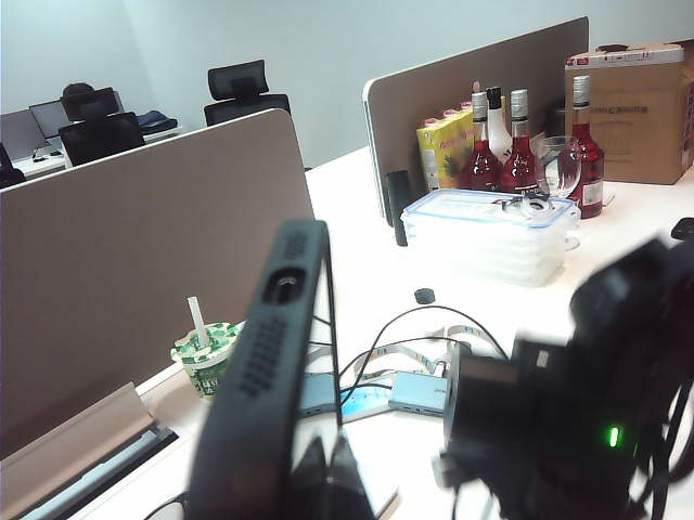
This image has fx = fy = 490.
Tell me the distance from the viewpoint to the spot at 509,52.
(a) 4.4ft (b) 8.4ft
a
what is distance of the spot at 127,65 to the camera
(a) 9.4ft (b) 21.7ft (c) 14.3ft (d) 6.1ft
c
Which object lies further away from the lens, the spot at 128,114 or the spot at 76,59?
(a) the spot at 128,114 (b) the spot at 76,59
b
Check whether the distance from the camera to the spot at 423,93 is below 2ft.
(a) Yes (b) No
b
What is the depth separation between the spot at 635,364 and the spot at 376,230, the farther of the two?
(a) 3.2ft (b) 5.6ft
a
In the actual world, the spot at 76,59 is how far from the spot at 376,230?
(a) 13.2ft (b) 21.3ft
a
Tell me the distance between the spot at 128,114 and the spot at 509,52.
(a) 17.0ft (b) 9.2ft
b
